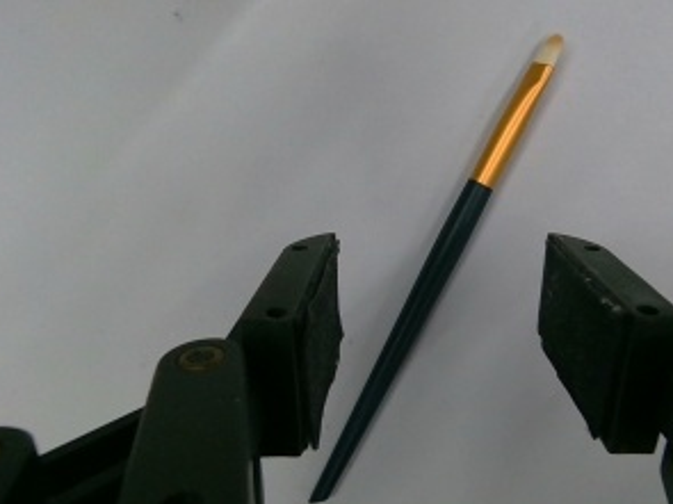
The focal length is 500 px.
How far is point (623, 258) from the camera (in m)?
0.140
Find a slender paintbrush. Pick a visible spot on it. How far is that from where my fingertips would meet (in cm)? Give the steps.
Where the fingertips would meet: pixel (454, 282), depth: about 11.2 cm
Slender paintbrush: pixel (466, 213), depth: about 13.4 cm
Forward = object depth - fingertip depth = 13.4 - 11.2 = 2.2 cm
Right of the fingertips: about 0.5 cm
Down from the fingertips: about -1.8 cm
Straight-line distance = sqrt(forward^2 + right^2 + down^2) = sqrt(2.2^2 + 0.5^2 + (-1.8)^2) = 2.9 cm
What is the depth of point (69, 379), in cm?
15.5
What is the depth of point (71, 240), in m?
0.149
